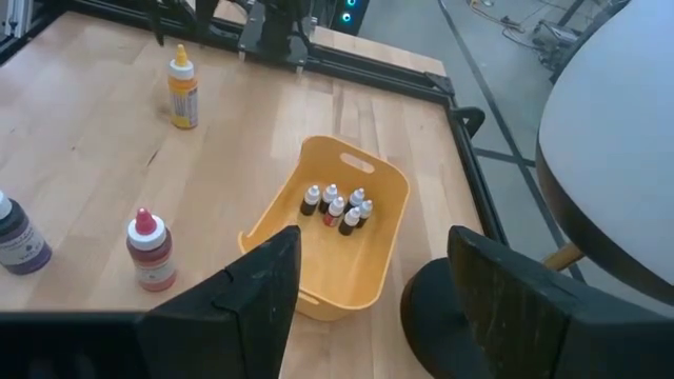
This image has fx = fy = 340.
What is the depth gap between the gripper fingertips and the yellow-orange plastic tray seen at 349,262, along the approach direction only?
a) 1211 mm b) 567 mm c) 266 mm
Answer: c
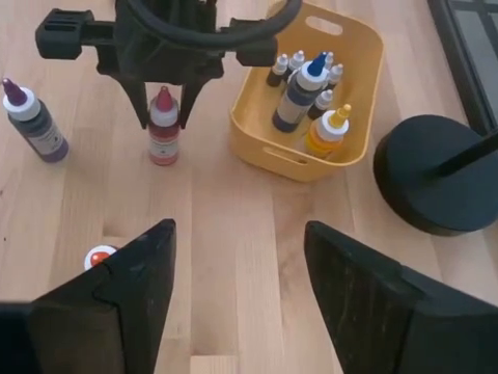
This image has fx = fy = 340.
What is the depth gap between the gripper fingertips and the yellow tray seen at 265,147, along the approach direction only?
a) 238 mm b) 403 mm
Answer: a
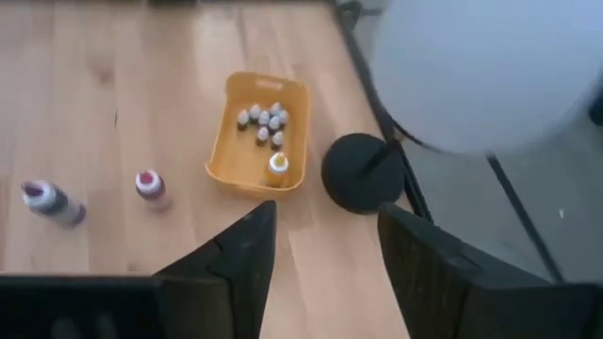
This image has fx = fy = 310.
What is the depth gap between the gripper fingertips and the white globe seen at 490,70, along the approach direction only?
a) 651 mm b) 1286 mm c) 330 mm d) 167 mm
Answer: d
